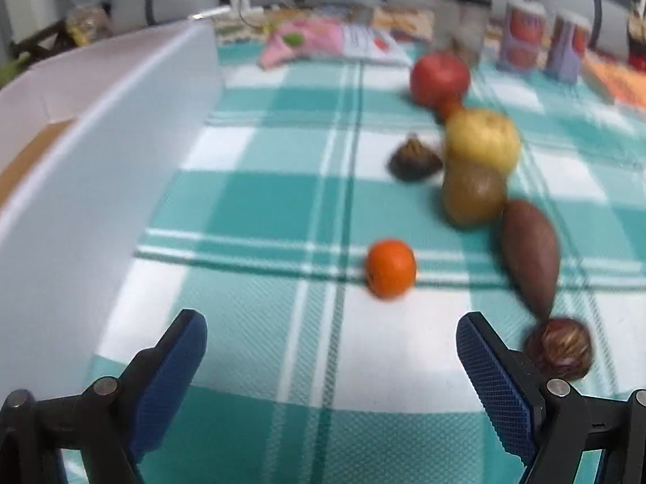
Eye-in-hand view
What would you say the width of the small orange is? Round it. 1 inch
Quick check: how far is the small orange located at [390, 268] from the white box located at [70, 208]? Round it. 7 inches
